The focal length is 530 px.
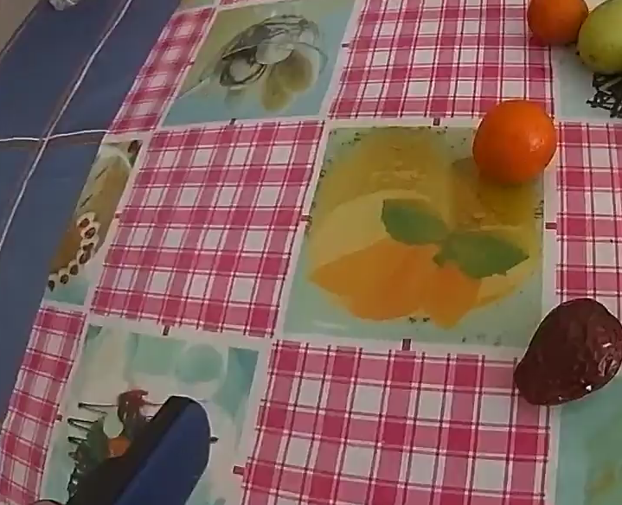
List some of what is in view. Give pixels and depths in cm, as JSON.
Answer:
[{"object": "checked tablecloth", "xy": [417, 485], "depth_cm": 18.8}]

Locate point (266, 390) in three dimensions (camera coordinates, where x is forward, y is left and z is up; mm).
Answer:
(230, 21, -61)

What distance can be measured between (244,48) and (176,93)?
0.056 metres

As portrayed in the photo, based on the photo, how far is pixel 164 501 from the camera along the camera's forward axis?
8.6cm

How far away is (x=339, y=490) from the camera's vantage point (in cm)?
19.7

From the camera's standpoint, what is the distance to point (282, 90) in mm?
313

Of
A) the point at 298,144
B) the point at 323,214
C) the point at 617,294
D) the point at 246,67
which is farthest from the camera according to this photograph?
the point at 246,67

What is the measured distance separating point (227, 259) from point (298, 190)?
5.1cm

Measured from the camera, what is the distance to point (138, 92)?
366mm

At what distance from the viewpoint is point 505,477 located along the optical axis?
17.8 centimetres

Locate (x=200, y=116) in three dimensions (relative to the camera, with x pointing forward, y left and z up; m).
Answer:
(0.327, 0.073, 0.085)

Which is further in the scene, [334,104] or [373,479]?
[334,104]

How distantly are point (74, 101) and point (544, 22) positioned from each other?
1.156ft

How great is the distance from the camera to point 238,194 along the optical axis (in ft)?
0.940

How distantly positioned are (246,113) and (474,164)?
0.143m

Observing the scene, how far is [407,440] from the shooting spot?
19.9cm

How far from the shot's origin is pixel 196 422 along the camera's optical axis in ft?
0.326

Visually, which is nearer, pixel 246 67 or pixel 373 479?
pixel 373 479
